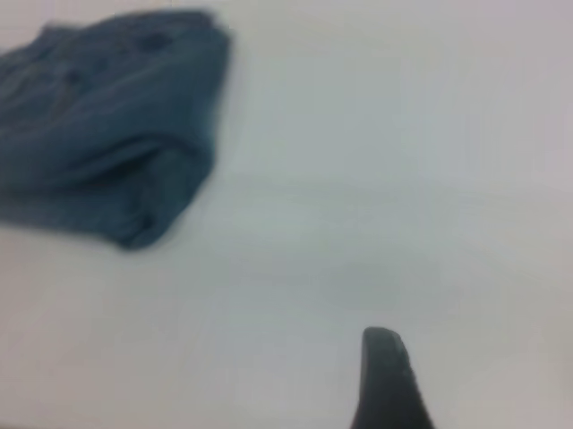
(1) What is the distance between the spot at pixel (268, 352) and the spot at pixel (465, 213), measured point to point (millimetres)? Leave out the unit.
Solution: 202
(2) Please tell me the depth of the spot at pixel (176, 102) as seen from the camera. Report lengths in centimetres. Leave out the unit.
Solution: 52.2
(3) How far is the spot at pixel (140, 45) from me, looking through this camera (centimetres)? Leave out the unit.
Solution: 56.2
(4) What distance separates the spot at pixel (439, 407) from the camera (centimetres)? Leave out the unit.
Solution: 38.7
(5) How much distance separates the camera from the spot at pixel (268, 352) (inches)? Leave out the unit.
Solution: 16.3
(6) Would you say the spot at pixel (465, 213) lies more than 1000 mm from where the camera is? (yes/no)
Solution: no
